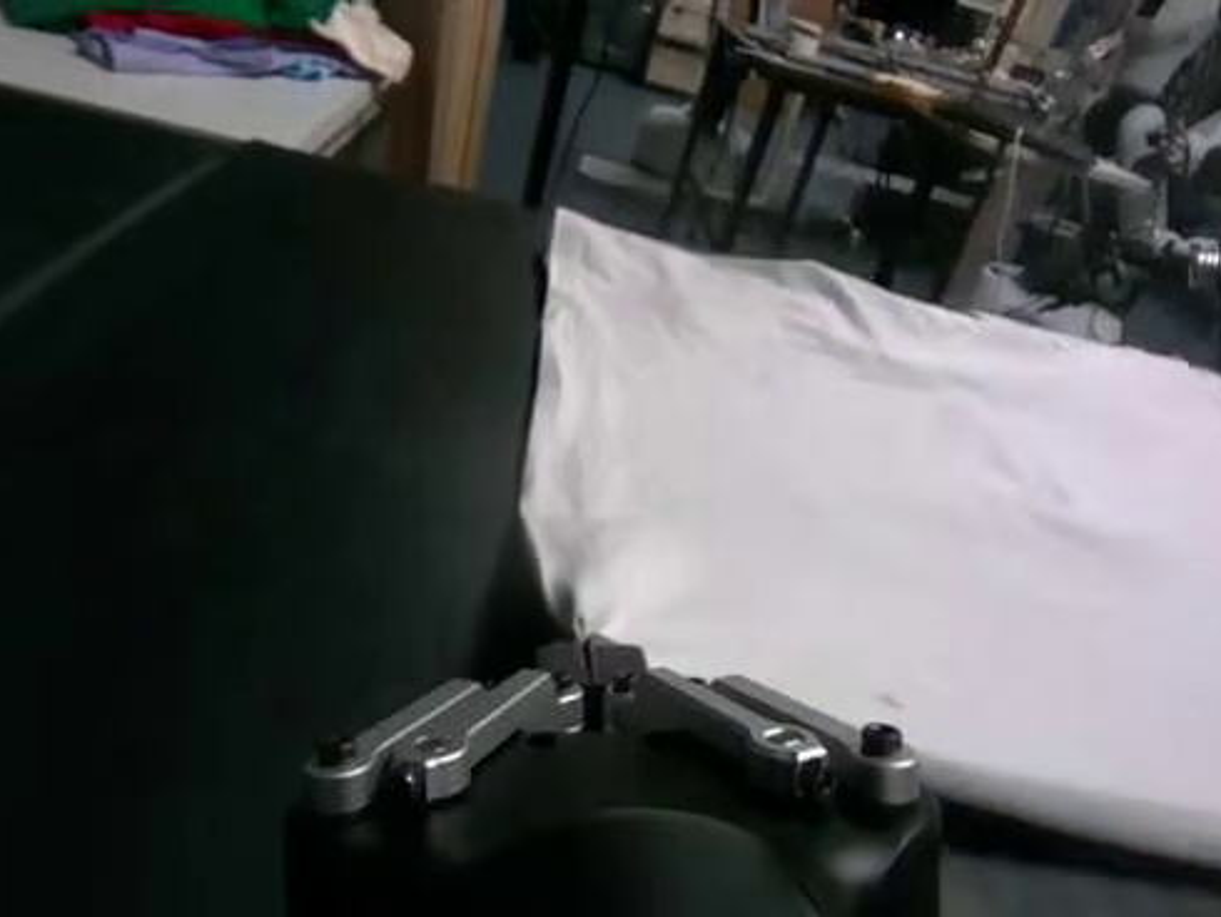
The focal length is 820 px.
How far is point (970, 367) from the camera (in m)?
0.529
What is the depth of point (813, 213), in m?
3.810
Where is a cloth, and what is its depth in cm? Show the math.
Location: (143, 48)
Opposite edges: (77, 48), (344, 60)
Size in the image = sqrt((344 - 77)^2 + (60 - 48)^2) = 267 px
Real size ≈ 23.9 cm
Depth = focal length * real size / size in the image = 820 * 23.9 / 267 = 73.4 cm
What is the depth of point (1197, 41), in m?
2.244
